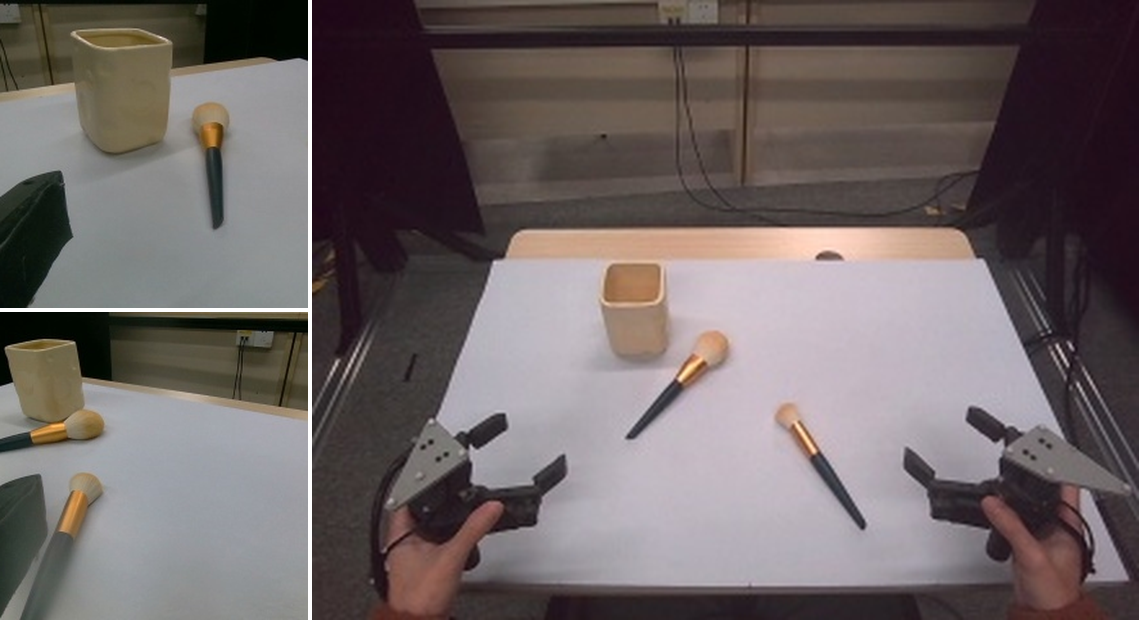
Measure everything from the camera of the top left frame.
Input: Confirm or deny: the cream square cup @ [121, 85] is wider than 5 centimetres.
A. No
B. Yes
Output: B
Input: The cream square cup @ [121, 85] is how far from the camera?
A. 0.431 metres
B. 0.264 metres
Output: B
